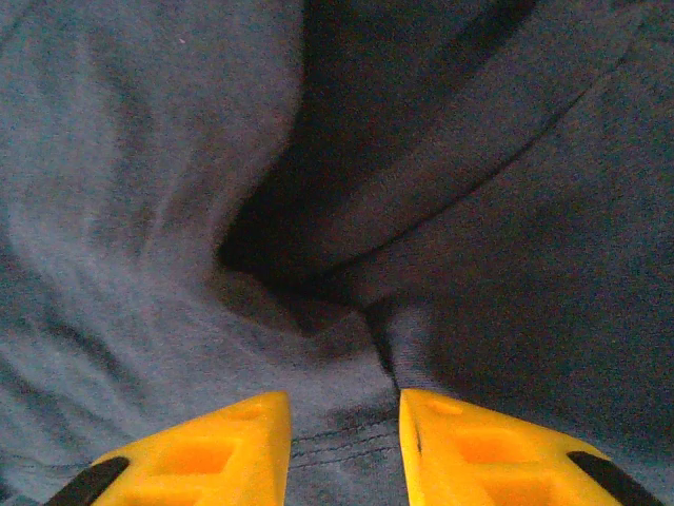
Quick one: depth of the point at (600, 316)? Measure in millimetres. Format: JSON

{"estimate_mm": 91}

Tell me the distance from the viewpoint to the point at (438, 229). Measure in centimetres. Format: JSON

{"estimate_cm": 9.5}

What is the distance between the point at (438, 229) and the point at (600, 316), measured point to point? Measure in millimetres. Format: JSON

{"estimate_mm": 41}

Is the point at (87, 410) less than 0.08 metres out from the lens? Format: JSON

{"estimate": false}

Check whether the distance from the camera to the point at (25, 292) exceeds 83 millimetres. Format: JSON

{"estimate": true}

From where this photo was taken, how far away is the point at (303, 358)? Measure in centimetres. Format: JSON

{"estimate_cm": 10.3}

